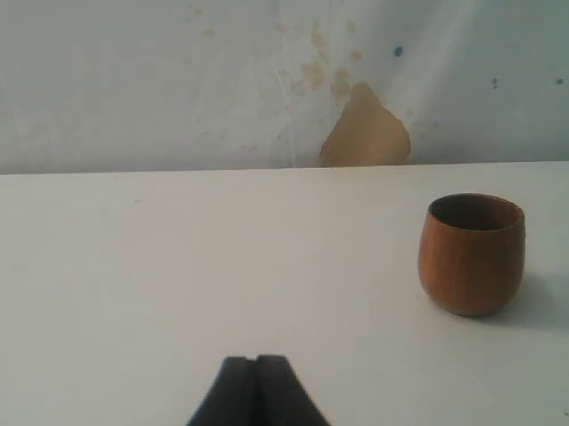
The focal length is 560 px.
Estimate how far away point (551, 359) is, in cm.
37.6
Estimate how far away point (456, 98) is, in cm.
66.1
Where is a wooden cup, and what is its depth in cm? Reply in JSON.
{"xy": [473, 234], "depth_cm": 38.1}
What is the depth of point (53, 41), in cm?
69.7
